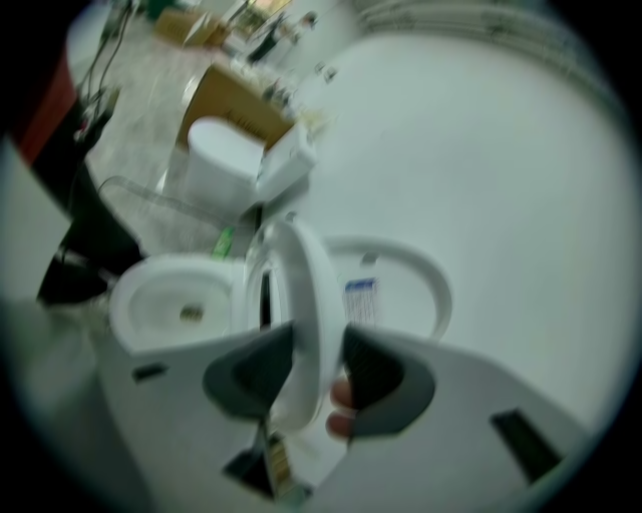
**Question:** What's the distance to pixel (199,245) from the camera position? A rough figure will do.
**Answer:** Approx. 31 inches.

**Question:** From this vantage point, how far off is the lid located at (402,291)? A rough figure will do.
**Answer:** Approx. 14 inches.

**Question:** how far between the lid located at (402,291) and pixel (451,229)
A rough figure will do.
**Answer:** Approx. 9 inches.

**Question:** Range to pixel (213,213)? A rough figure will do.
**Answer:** Approx. 36 inches.

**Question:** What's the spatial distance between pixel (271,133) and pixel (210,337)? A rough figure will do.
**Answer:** Approx. 50 inches.

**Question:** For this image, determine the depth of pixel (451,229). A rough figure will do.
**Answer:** Approx. 14 inches.

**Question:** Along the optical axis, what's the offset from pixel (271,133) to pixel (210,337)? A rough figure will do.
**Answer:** Approx. -13 inches.

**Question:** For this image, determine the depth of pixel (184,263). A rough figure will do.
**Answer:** Approx. 15 inches.

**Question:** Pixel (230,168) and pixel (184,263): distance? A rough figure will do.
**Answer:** Approx. 20 inches.

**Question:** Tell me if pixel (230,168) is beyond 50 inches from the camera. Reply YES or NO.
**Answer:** NO.

